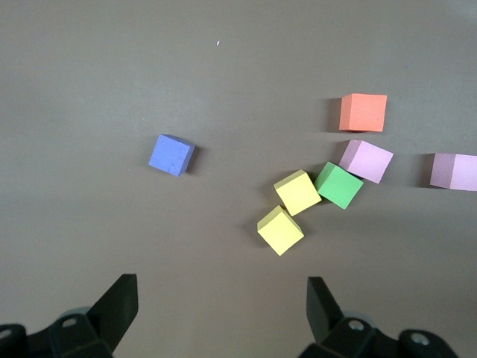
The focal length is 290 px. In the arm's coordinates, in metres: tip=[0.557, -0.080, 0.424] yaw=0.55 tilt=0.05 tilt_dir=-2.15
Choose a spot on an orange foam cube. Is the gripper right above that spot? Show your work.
Orange foam cube: at (363, 111)
Going straight down, the gripper lands at: (245, 189)
Gap right in the picture ≈ 0.210 m
Gap up in the picture ≈ 0.143 m
Picture right, in the arm's axes = (cos(yaw), sin(yaw)) = (cos(0.55), sin(0.55)) = (0.853, 0.523)
Picture up, in the arm's axes = (-sin(yaw), cos(yaw)) = (-0.523, 0.853)
Move = gap right × picture right + gap up × picture up = 0.210 × (0.853, 0.523) + 0.143 × (-0.523, 0.853) = (0.104, 0.232) m
Target = tip + move = (0.557, -0.080) + (0.104, 0.232) = (0.661, 0.152) m
Length of the move = √(0.104² + 0.232²) = 0.254 m
Lined up (within 0.02 m)? 0.254 ≥ 0.02, so no
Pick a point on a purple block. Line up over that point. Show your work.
Purple block: at (367, 160)
Going straight down, the gripper lands at: (245, 189)
Gap right in the picture ≈ 0.219 m
Gap up in the picture ≈ 0.057 m
Picture right, in the arm's axes = (cos(yaw), sin(yaw)) = (cos(0.55), sin(0.55)) = (0.853, 0.523)
Picture up, in the arm's axes = (-sin(yaw), cos(yaw)) = (-0.523, 0.853)
Move = gap right × picture right + gap up × picture up = 0.219 × (0.853, 0.523) + 0.057 × (-0.523, 0.853) = (0.157, 0.163) m
Target = tip + move = (0.557, -0.080) + (0.157, 0.163) = (0.714, 0.083) m
Length of the move = √(0.157² + 0.163²) = 0.226 m
Lined up before the move (within 0.02 m)? 0.226 ≥ 0.02, so no
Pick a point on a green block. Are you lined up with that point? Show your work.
Green block: at (335, 184)
Going straight down, the gripper lands at: (245, 189)
Gap right in the picture ≈ 0.165 m
Gap up in the picture ≈ 0.015 m
Picture right, in the arm's axes = (cos(yaw), sin(yaw)) = (cos(0.55), sin(0.55)) = (0.853, 0.523)
Picture up, in the arm's axes = (-sin(yaw), cos(yaw)) = (-0.523, 0.853)
Move = gap right × picture right + gap up × picture up = 0.165 × (0.853, 0.523) + 0.015 × (-0.523, 0.853) = (0.133, 0.099) m
Target = tip + move = (0.557, -0.080) + (0.133, 0.099) = (0.690, 0.019) m
Length of the move = √(0.133² + 0.099²) = 0.166 m
Lined up (within 0.02 m)? 0.166 ≥ 0.02, so no
